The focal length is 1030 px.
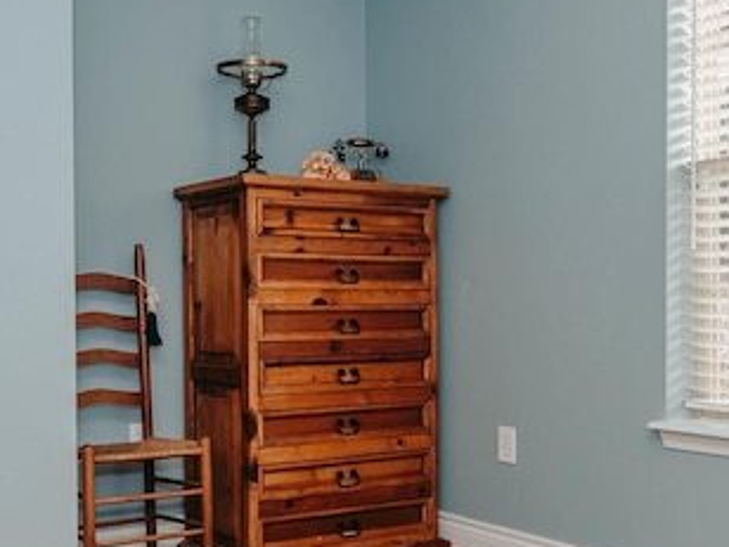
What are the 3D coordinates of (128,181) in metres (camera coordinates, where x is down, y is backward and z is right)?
(-0.32, -3.51, -0.81)

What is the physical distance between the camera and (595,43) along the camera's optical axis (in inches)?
125

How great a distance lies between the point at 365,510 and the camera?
11.3 ft

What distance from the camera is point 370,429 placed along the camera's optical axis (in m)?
3.49

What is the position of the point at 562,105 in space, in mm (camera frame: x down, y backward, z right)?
(-520, -3289, 610)

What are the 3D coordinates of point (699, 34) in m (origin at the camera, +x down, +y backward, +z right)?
(-0.66, -2.96, 0.92)

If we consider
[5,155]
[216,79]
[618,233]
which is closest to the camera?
[5,155]

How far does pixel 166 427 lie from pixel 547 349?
4.35 feet

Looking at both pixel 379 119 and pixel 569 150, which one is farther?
pixel 379 119

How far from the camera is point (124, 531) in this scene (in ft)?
11.1

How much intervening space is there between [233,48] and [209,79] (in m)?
0.16

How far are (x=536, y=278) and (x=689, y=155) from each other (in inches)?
25.0

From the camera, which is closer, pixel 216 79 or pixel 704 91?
pixel 704 91

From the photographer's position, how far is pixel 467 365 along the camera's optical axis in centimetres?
363

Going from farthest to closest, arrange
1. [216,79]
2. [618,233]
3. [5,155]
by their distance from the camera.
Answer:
[216,79] → [618,233] → [5,155]

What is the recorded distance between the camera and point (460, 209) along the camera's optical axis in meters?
3.67

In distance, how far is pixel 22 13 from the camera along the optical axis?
259cm

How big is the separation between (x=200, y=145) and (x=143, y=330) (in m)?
0.74

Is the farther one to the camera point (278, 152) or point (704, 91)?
point (278, 152)

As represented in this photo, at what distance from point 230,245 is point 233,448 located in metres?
0.66

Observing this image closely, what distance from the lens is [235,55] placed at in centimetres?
381

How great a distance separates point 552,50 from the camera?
3324 mm

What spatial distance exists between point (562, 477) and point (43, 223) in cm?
176
